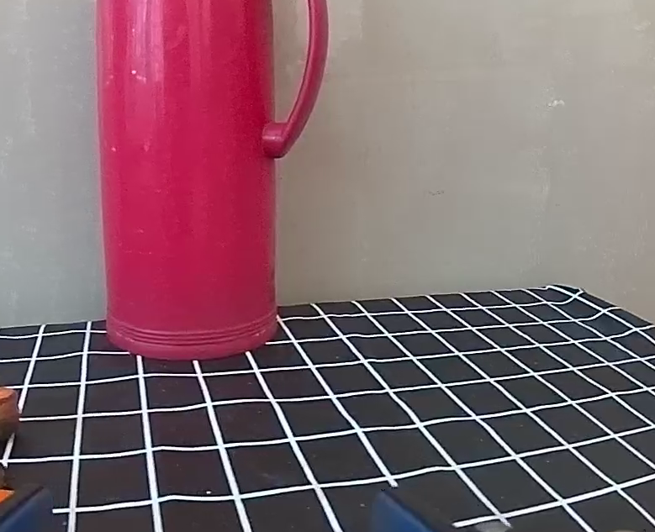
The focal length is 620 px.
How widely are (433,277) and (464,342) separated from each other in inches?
5.51

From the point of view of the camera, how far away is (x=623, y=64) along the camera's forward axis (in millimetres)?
640

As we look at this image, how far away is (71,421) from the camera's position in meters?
0.328

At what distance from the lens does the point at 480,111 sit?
592 millimetres

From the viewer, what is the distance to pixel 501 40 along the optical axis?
23.00 inches

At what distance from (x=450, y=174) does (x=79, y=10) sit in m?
0.365

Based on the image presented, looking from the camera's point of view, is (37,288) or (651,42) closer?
(37,288)

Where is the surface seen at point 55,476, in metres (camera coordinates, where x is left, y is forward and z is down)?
(0.131, 0.273, 0.102)

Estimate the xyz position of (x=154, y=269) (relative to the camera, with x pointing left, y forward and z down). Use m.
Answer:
(0.117, 0.416, 0.001)

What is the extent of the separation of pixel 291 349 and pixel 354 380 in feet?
0.214

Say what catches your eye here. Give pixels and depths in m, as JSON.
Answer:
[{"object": "pink flask", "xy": [192, 113], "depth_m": 0.397}]

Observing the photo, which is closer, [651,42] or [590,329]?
[590,329]

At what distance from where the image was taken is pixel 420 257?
605mm

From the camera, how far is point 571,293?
618 mm

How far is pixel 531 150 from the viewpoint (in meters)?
0.620

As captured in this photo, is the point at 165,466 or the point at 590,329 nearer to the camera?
the point at 165,466

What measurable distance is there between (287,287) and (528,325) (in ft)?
0.718

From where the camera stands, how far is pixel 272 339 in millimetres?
468
